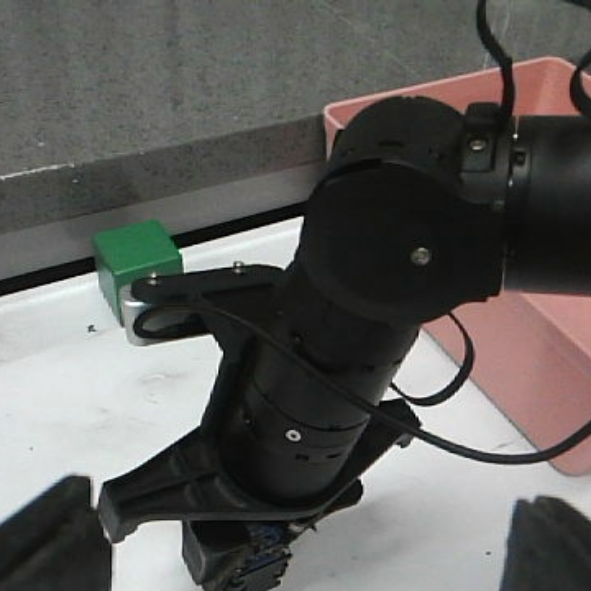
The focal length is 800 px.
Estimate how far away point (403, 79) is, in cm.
66.2
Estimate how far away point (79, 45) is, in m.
0.66
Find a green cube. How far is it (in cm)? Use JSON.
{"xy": [133, 253], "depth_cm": 54.3}
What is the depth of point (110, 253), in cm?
54.2
